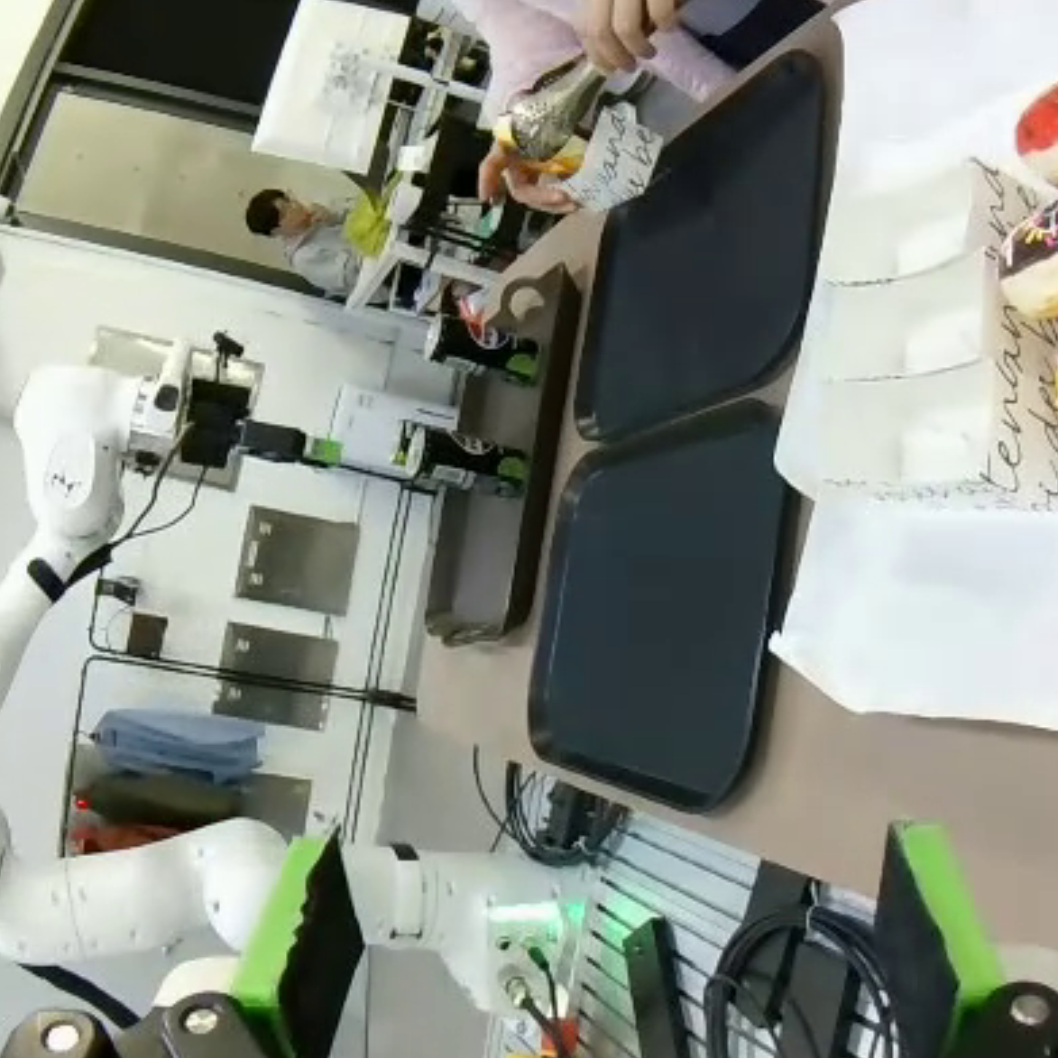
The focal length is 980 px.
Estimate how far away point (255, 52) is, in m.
4.00
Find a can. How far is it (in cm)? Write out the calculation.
Location: (437, 455)
Opposite edges: (402, 448), (525, 479)
Size in the image = √((525 - 402)² + (479 - 448)²) = 127 px
Physical size ≈ 12.8 cm
Distance from the camera = focal length × physical size / size in the image = 980 × 12.8 / 127 = 98.8 cm
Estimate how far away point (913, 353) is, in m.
0.43
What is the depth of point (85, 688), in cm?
381.0
